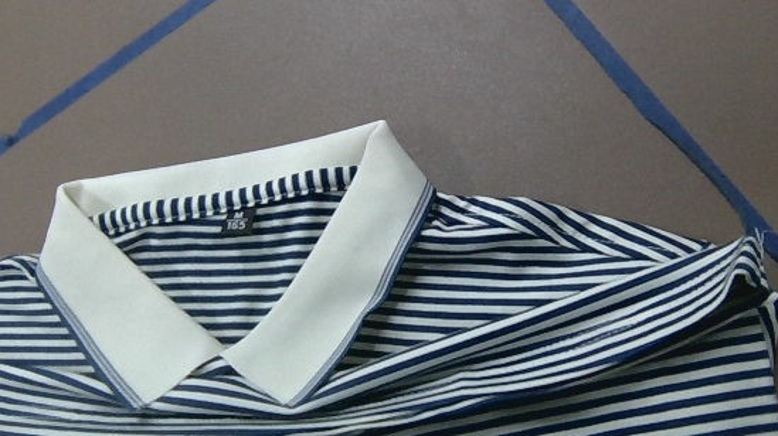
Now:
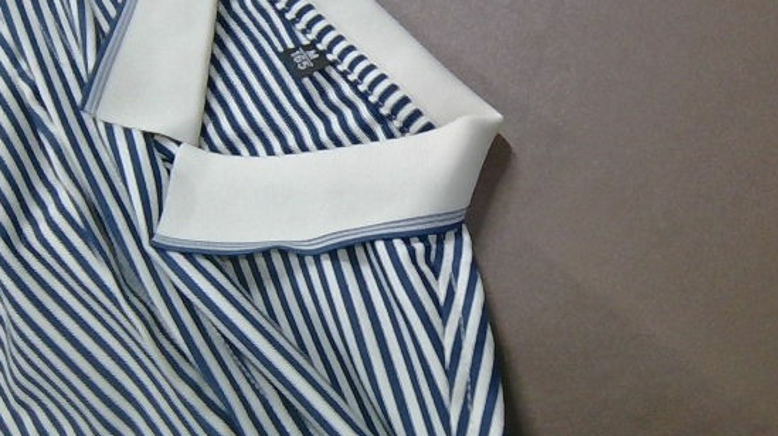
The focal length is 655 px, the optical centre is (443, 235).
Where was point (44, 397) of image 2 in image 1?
out of view
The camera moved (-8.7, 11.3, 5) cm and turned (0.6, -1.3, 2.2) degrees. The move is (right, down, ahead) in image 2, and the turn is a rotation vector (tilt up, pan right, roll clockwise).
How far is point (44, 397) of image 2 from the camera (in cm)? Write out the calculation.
In image 1: out of view, so can't triangulate
Depth ≈ 24.4 cm
